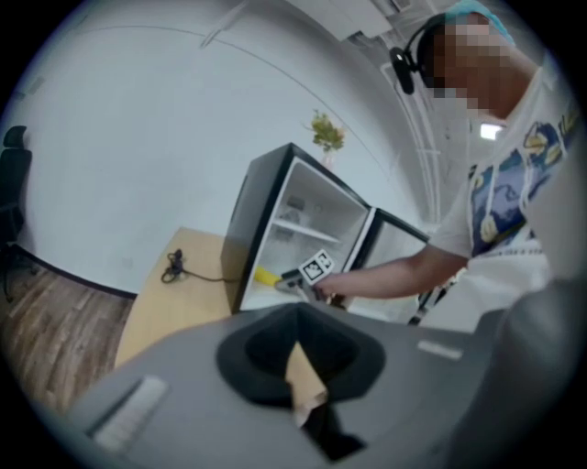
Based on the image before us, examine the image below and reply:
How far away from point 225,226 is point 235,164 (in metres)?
0.55

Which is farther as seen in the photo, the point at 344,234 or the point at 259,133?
the point at 259,133

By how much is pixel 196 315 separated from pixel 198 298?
79 millimetres

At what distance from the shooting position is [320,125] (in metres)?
0.59

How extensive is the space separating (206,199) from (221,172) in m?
0.25

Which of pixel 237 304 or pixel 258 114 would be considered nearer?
pixel 237 304

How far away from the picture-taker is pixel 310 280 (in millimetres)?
404

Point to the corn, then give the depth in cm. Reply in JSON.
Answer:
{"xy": [266, 275], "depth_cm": 56.4}

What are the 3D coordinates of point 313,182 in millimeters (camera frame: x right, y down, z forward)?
(65, -190, 489)

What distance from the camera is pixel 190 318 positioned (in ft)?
1.05

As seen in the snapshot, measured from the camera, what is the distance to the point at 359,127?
1.62 metres

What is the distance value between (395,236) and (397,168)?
287.7 centimetres

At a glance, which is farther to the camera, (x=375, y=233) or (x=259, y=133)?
(x=259, y=133)

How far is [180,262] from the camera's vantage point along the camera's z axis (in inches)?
19.04

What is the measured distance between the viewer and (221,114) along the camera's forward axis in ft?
2.78

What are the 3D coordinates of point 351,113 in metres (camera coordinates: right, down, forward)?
(0.784, -1.695, 1.483)

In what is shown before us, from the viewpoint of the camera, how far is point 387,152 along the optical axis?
210.6 cm

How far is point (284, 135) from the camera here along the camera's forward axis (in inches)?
45.11
